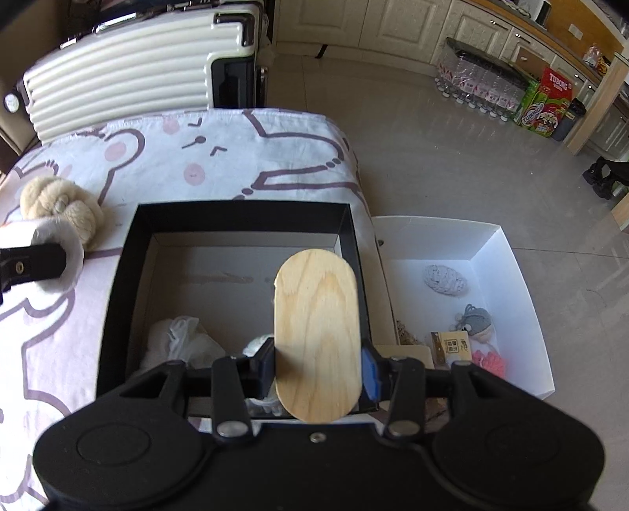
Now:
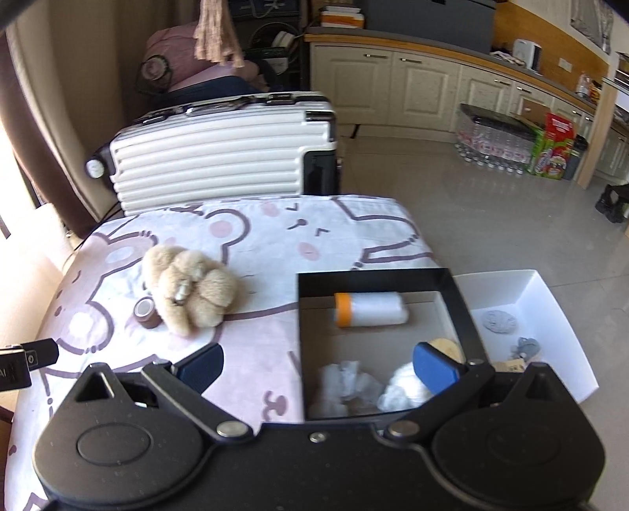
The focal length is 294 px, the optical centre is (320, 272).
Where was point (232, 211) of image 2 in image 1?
[132, 131]
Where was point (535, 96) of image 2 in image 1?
[534, 48]
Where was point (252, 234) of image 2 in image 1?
[143, 155]
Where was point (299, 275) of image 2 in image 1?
[138, 207]
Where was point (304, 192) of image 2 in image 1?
[213, 105]
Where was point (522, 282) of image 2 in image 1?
[481, 237]
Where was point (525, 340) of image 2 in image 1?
[473, 309]
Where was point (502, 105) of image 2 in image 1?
[495, 48]
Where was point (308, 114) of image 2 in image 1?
[218, 16]
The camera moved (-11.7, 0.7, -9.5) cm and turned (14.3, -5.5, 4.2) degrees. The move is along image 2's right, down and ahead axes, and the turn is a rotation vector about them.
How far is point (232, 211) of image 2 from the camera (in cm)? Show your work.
Same point in image 1: (132, 131)
Lens distortion: too large to triangulate
Depth by eye ≈ 53.7 cm
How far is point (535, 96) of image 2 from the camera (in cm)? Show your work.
Same point in image 1: (534, 48)
Lens distortion: too large to triangulate
Depth by eye ≈ 107.2 cm
